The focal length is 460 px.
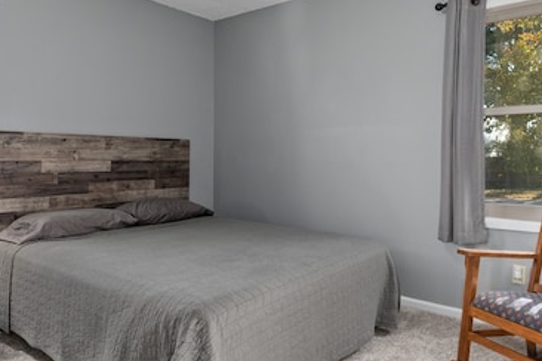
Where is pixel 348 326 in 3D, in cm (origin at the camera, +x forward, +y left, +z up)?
(245, -41, -76)

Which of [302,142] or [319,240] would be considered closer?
[319,240]

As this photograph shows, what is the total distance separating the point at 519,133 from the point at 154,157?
283cm

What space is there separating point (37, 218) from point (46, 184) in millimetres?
406

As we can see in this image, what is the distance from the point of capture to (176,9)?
4.17 meters

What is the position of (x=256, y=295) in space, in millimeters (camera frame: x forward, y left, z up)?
(1959, 54, -474)

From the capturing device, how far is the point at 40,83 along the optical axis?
10.9 ft

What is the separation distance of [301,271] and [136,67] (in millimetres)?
2477

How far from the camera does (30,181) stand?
3254mm

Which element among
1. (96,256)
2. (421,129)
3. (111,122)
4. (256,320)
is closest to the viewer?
(256,320)

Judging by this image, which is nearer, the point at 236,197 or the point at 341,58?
the point at 341,58

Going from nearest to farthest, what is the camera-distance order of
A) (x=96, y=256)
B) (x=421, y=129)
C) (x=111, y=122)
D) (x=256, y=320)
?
(x=256, y=320) < (x=96, y=256) < (x=421, y=129) < (x=111, y=122)

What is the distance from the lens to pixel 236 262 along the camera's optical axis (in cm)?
239

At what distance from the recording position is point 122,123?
382 cm

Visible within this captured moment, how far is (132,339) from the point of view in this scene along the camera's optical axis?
196 centimetres

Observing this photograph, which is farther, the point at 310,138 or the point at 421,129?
the point at 310,138

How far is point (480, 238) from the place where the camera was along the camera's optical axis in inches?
111

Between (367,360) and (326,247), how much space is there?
2.09ft

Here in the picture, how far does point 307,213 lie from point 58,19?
7.79 feet

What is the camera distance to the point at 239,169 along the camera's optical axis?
14.3ft

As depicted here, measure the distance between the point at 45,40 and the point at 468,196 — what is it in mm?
3060

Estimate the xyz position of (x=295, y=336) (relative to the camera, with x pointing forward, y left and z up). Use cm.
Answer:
(209, -11, -69)

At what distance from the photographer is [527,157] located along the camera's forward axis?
2.83 meters
